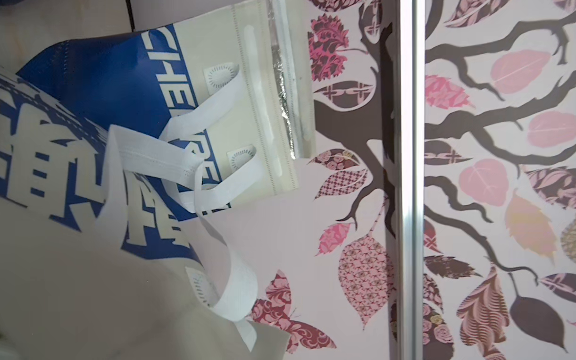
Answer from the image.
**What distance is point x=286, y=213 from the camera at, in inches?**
The camera sees point x=286, y=213 at a depth of 22.9 in.

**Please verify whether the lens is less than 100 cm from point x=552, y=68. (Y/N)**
Y

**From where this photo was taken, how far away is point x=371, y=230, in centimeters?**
In camera coordinates, point x=371, y=230 has a depth of 55.8 cm.

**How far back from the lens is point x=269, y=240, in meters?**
Point x=269, y=240 has a depth from the camera of 0.600 m.

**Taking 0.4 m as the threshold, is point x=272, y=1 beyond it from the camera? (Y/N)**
N

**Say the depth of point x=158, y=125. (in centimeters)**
The range from the camera to point x=158, y=125 is 27.0 cm.

